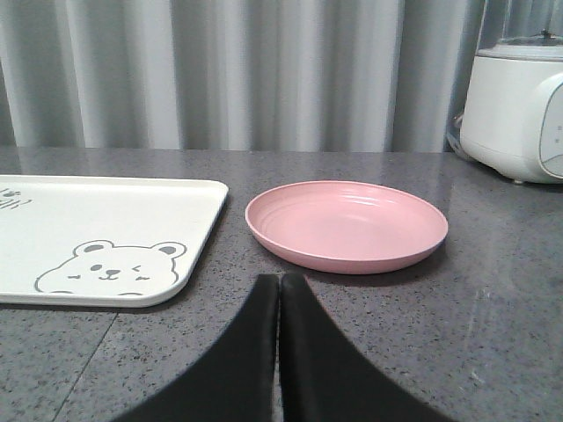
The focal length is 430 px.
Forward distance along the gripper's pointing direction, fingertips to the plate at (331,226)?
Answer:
310 mm.
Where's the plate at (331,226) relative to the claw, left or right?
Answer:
Right.
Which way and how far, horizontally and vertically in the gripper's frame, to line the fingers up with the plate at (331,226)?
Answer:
55 mm right; 120 mm down.
